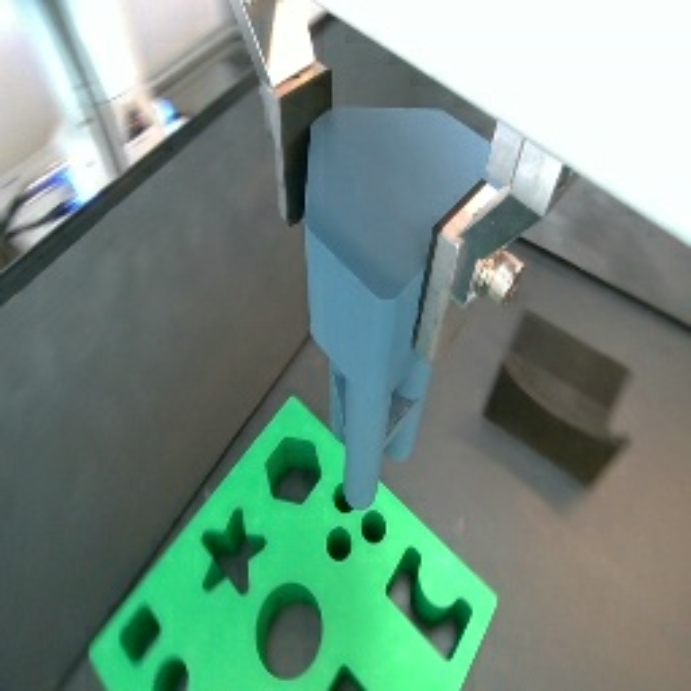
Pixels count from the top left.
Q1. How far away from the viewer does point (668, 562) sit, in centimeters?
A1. Around 39.3 centimeters.

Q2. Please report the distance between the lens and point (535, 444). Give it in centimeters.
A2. Around 44.2 centimeters.

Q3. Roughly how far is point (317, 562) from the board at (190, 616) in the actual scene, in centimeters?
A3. Around 10.5 centimeters.

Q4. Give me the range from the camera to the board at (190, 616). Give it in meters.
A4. Around 0.334 meters.

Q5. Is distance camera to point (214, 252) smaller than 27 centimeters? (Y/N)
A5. N.

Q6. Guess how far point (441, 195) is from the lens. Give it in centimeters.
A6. Around 14.4 centimeters.

